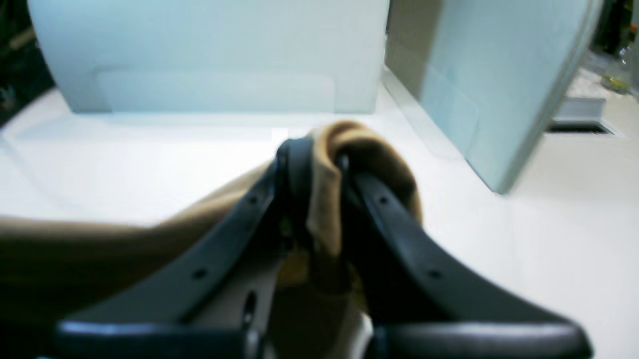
How far back from the lens is the table at pixel 151,160?
[a] 0.351 metres
[b] 0.701 metres
[c] 0.496 metres
-> [c]
closer one? the point at 253,107 / the point at 631,322
[a] the point at 253,107
[b] the point at 631,322
-> [b]
does the point at 234,105 sit further than 0.41 metres away from the lens
[a] Yes
[b] No
-> [a]
Not the pixel distance, the real one: how far is the point at 191,35 from the table at pixel 151,160?
[a] 0.271 metres
[b] 0.385 metres
-> [a]
How far apart are the point at 234,105 and the point at 53,197 in real space, point to point?
[a] 0.582 metres
[b] 0.375 metres
-> [b]
Looking from the camera, how much further away is the point at 191,35 than the point at 53,197?
[a] 0.235 metres
[b] 0.143 metres
[c] 0.385 metres
[d] 0.630 metres
-> [b]
What depth does the camera see the point at 224,143 at?
[a] 0.352 metres
[b] 0.549 metres
[c] 0.226 metres
-> [b]
